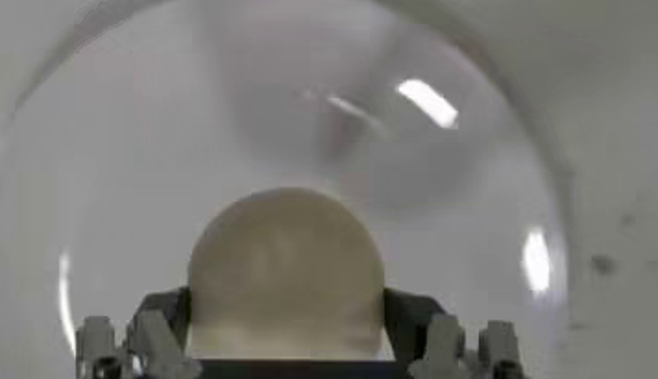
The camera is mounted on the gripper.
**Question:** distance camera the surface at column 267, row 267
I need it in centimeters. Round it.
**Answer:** 22 centimeters

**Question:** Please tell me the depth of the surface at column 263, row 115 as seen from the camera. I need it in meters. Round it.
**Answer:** 0.32 meters

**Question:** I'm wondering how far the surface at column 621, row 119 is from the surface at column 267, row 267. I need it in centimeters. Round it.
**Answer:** 24 centimeters

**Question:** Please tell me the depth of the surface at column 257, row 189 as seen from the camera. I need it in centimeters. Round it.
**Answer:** 33 centimeters

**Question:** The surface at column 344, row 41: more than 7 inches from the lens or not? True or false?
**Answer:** True

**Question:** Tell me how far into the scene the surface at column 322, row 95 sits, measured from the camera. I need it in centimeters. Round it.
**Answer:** 32 centimeters

